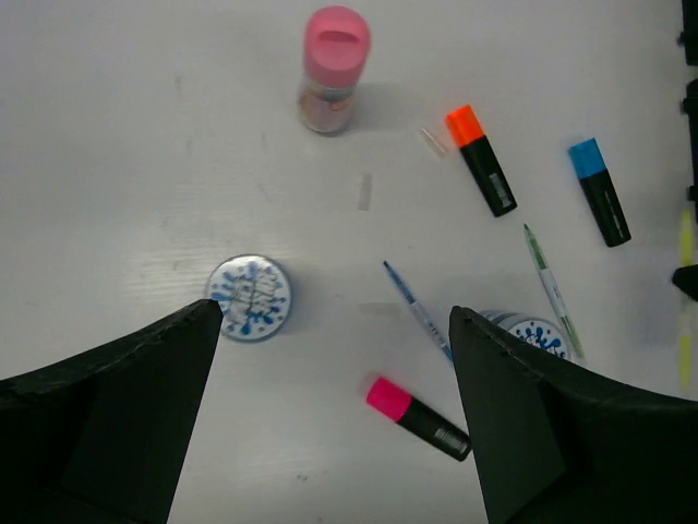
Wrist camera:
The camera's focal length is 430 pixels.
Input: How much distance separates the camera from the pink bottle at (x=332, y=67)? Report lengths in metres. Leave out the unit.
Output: 0.266
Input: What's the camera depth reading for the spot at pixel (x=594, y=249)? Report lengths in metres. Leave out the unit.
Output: 0.414
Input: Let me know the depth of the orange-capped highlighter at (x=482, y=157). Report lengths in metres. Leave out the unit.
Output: 0.387
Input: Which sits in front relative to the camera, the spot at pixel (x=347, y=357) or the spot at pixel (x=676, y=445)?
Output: spot at pixel (x=676, y=445)
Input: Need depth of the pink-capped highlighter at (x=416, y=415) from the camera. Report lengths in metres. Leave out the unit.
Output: 0.368
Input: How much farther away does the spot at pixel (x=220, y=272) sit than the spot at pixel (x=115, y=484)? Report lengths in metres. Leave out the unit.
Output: 0.213
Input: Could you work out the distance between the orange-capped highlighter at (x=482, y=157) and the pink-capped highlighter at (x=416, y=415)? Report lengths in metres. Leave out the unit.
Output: 0.236
